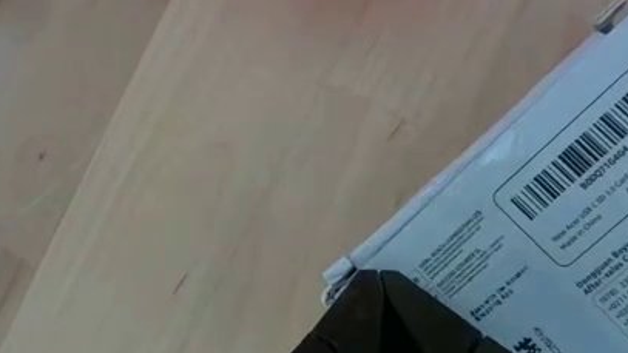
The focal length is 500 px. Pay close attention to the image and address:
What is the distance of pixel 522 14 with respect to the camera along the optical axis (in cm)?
10.6

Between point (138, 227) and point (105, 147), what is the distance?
0.070 ft

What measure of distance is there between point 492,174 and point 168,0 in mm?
84

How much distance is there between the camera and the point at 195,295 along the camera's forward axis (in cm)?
11.8

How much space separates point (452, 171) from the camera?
0.098 meters

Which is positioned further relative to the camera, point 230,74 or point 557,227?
point 230,74

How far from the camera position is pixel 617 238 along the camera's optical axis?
3.53 inches

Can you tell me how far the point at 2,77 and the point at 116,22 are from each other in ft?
0.114

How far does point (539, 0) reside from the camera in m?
0.105

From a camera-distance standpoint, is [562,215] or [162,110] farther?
[162,110]

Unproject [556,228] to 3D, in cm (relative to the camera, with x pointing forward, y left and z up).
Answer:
(9.2, -4.5, -1.0)

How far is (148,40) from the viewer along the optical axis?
0.122 m

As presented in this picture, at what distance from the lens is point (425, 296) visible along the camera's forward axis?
8.8cm

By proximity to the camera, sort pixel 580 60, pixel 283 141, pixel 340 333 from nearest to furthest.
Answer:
1. pixel 340 333
2. pixel 580 60
3. pixel 283 141

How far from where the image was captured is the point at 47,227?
127 millimetres

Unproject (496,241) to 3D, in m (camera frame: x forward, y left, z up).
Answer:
(0.094, -0.035, -0.012)

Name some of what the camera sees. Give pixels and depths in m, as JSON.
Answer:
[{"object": "white printed packet", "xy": [622, 218], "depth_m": 0.090}]
